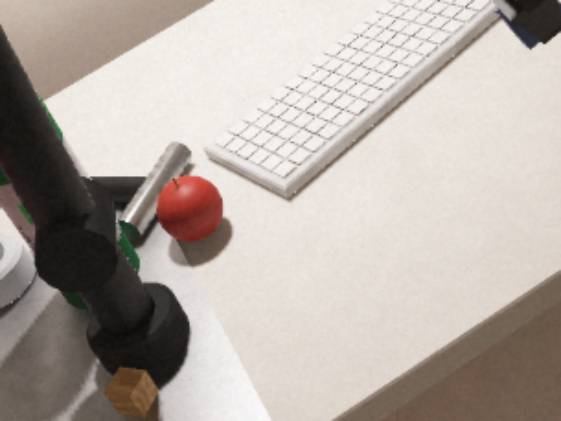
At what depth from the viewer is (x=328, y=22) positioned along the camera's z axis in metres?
1.163

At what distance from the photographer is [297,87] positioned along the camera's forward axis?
1061 millimetres

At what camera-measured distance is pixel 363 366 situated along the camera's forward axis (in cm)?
78.5

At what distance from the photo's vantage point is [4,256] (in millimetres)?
988

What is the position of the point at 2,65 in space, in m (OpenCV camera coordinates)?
(-0.182, -0.095, 0.696)

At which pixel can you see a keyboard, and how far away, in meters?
[377,63], 1.039 meters

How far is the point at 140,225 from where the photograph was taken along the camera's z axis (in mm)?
982

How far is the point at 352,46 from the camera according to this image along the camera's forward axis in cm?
107.8

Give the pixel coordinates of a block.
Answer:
(131, 392)

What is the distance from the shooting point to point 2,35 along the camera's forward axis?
69.6 centimetres

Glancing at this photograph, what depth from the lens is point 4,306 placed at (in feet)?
3.230
